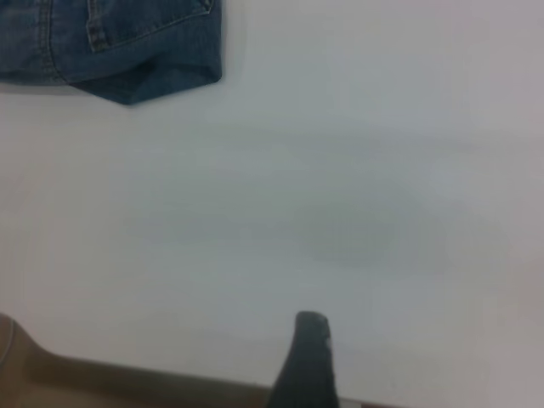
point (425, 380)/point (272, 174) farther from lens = point (272, 174)
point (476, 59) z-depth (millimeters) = 489
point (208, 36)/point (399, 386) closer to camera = point (399, 386)
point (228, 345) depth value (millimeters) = 404
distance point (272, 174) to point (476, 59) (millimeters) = 223
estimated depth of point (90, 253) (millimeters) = 442
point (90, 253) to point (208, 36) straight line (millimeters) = 225
